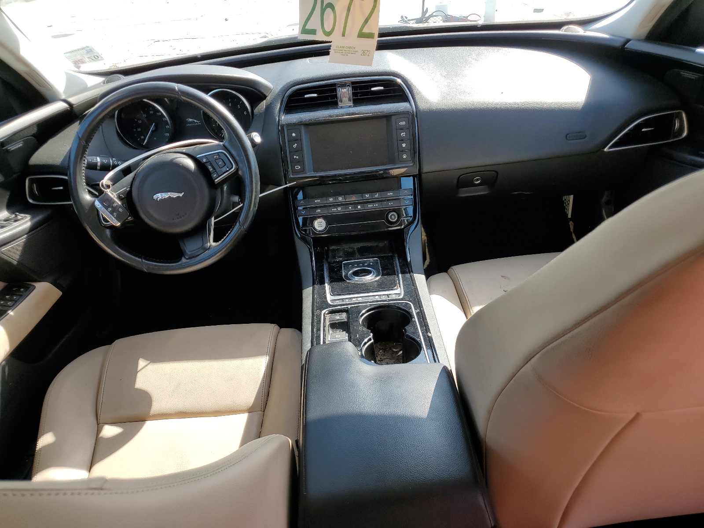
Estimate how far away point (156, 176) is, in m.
1.009
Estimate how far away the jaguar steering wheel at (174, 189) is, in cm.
105.4
